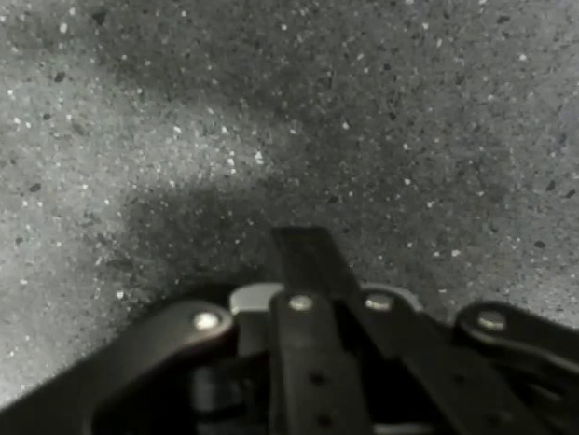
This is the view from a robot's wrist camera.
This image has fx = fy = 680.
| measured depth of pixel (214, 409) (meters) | 0.124 |
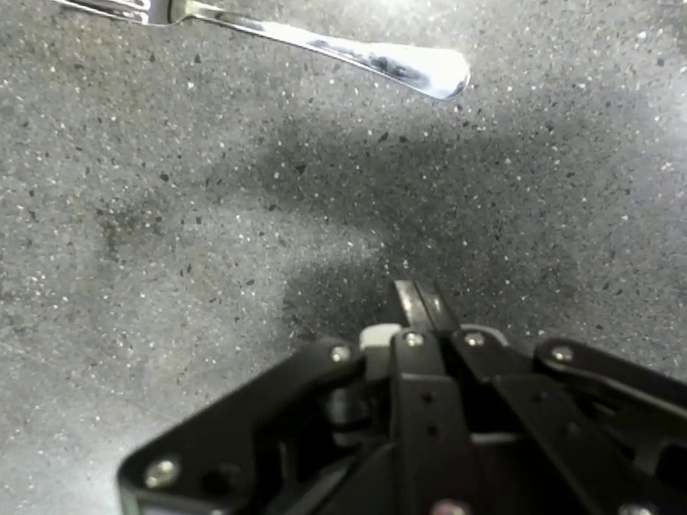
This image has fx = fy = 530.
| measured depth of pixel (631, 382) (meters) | 0.113 |
